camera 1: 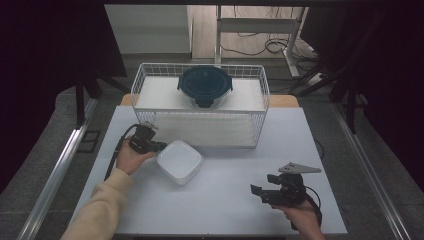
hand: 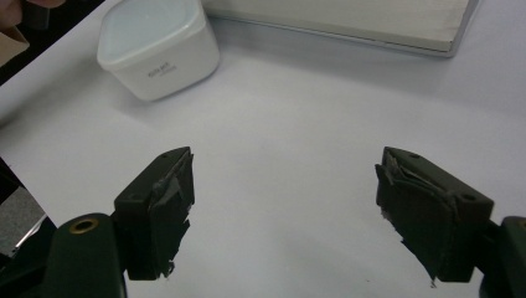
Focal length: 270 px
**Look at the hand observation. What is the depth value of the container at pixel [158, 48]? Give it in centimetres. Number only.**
25.9

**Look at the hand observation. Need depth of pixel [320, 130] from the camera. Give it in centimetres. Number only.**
21.7

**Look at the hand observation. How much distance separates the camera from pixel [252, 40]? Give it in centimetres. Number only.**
30.3

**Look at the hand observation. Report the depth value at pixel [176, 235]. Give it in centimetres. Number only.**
8.1

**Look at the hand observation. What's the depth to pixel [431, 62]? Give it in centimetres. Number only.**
22.1

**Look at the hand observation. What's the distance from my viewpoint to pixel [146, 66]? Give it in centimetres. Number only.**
26.8

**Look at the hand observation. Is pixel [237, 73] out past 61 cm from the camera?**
no

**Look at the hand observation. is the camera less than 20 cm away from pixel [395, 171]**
yes

